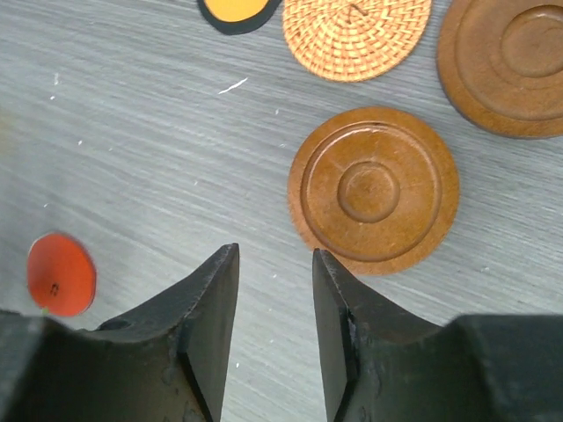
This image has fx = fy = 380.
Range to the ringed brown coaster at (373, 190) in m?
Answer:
0.251
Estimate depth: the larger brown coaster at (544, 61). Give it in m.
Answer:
0.216
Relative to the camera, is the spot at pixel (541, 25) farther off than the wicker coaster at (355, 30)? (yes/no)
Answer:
no
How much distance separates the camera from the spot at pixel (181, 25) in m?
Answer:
0.306
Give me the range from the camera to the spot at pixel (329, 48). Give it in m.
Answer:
0.259
